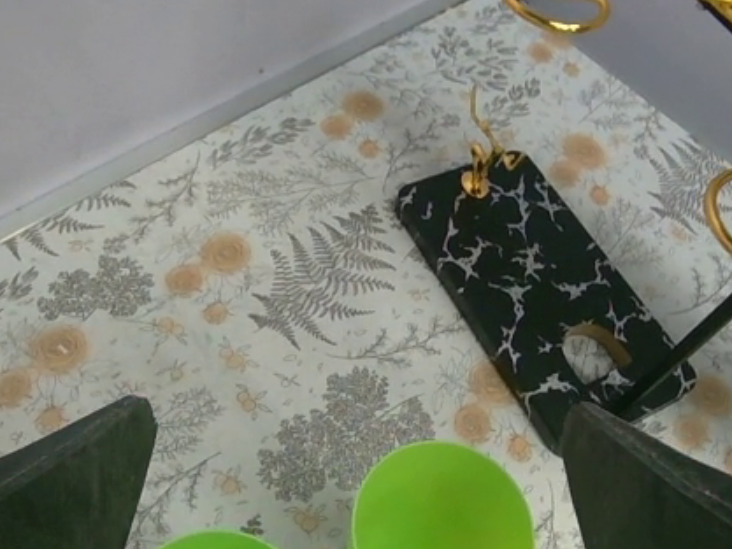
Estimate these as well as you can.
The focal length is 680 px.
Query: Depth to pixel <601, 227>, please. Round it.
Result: About 63 centimetres from the camera.
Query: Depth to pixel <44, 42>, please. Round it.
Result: About 49 centimetres from the camera.
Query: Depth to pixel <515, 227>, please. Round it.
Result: About 59 centimetres from the camera.
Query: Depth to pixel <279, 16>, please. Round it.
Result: About 64 centimetres from the camera.
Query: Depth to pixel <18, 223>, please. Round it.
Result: About 55 centimetres from the camera.
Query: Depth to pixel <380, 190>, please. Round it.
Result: About 62 centimetres from the camera.
